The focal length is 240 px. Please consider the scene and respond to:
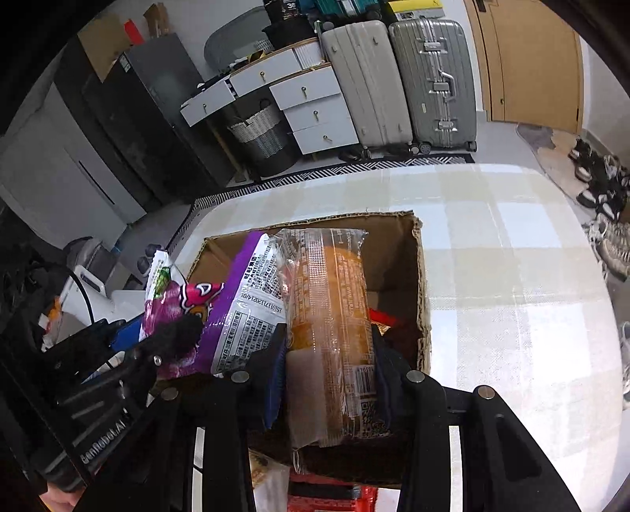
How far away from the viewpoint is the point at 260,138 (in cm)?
147.5

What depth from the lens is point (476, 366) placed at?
178 millimetres

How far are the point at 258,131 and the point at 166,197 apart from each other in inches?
57.51

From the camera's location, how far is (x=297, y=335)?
107 mm

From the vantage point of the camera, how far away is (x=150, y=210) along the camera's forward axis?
2.34 m

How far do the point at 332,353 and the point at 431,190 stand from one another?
31.5cm

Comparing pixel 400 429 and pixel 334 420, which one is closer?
pixel 400 429

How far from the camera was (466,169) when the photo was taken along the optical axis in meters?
0.33

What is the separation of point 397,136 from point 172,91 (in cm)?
182.1

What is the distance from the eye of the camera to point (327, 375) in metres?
0.10

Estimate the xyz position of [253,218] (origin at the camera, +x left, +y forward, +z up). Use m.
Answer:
(0.139, 0.442, 0.104)

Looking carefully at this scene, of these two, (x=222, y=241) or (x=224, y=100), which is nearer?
(x=222, y=241)

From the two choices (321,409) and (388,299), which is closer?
(321,409)

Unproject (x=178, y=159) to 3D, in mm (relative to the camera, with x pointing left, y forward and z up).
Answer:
(1303, 1666, 1002)

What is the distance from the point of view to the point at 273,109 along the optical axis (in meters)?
1.36

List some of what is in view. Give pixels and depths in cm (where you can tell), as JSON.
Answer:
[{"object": "box", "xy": [421, 276], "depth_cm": 12.9}, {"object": "clear-wrapped orange cake packet", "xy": [335, 292]}, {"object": "red packet", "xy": [327, 498]}]

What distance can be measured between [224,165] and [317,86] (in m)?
1.18

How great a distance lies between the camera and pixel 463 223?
0.27 meters
